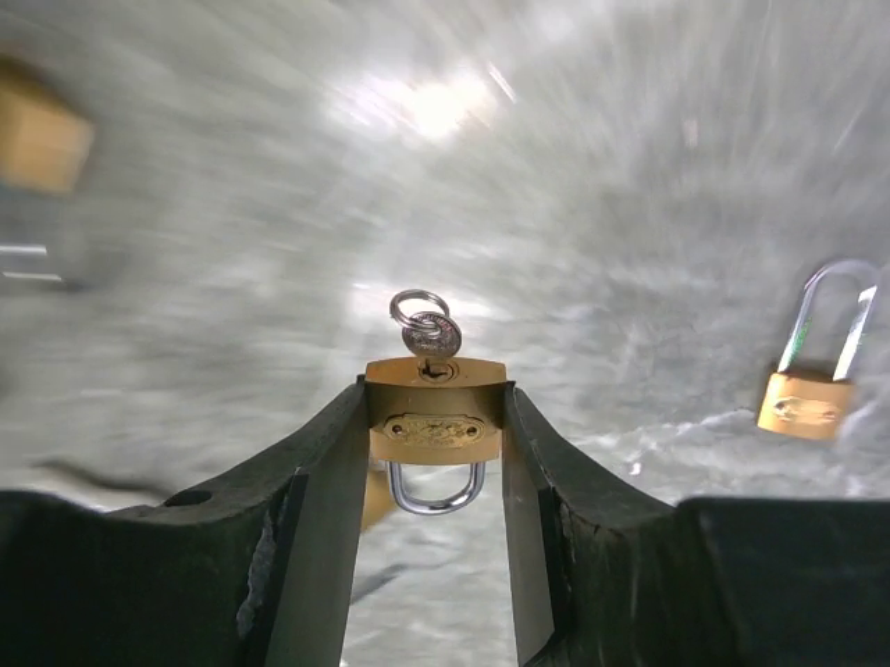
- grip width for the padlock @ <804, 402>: 1.0in
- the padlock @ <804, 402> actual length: 2.9in
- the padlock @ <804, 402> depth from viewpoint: 8.7in
